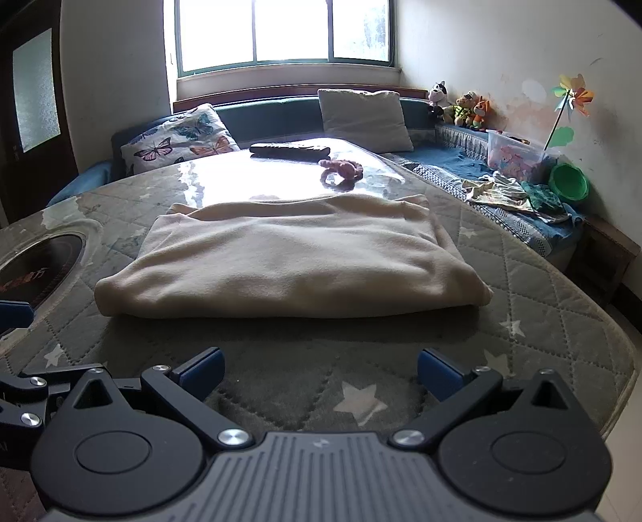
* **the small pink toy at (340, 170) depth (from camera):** 42.0 cm
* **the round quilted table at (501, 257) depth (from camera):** 26.1 cm
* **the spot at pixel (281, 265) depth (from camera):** 20.8 cm
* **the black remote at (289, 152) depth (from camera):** 53.5 cm
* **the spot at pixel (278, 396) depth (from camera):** 15.5 cm
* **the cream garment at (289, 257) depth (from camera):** 21.6 cm
